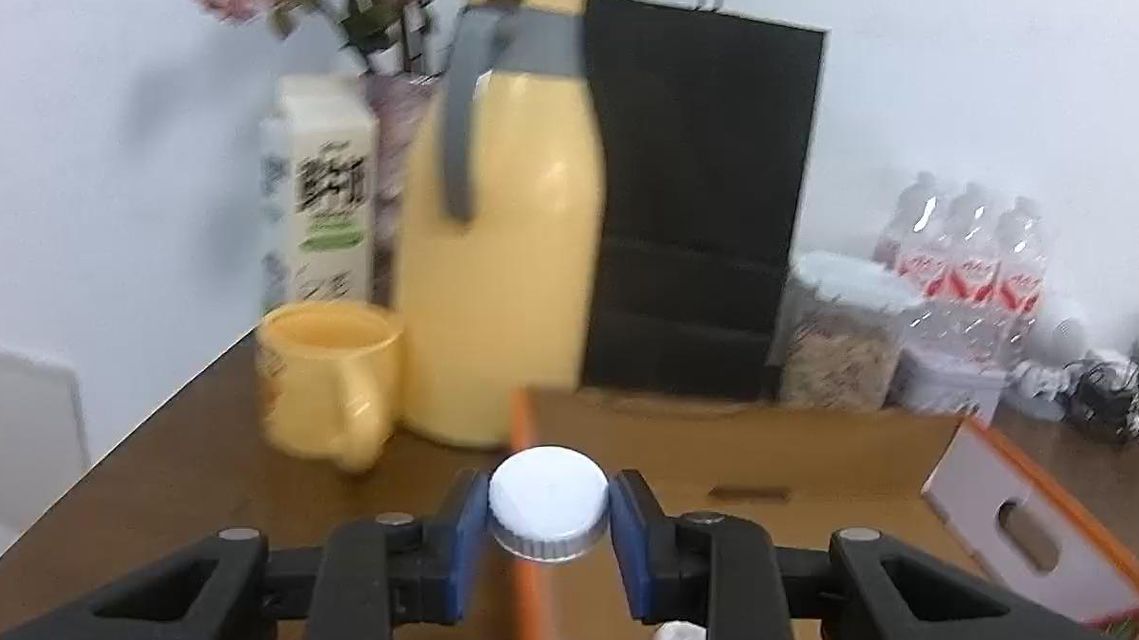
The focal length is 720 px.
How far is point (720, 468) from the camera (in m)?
0.450
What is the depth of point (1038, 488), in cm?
36.1
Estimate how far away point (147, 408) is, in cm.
80.2
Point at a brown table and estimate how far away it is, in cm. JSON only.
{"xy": [174, 487], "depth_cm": 38.1}
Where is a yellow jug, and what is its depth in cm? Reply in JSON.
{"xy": [504, 267], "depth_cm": 44.8}
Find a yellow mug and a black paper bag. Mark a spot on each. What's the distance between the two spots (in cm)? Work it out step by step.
Yellow mug: at (327, 386), depth ≈ 41.7 cm
Black paper bag: at (701, 190), depth ≈ 56.7 cm
Difference across the image ≈ 29.4 cm
Depth difference = 56.7 − 41.7 = 15.0 cm
Straight-line distance = √(difference across the image² + depth difference²) = √(29.4² + 15.0²) = 33.0 cm
